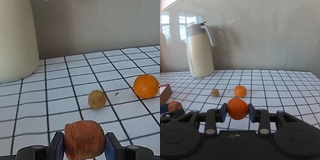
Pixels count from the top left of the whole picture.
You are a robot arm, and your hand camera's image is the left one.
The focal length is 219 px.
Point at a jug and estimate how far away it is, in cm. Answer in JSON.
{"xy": [3, 12], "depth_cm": 36.2}
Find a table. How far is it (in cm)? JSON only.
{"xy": [143, 64], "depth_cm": 44.7}
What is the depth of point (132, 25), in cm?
55.6
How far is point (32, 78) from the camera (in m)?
0.425
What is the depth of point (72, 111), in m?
0.313
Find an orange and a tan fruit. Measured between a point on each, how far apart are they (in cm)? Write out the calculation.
Orange: at (146, 85), depth ≈ 31.4 cm
Tan fruit: at (97, 98), depth ≈ 30.3 cm
Difference in the image plane ≈ 7.5 cm
Depth difference = 31.4 - 30.3 = 1.1 cm
Distance = √(difference in the image plane² + depth difference²) = √(7.5² + 1.1²) = 7.6 cm
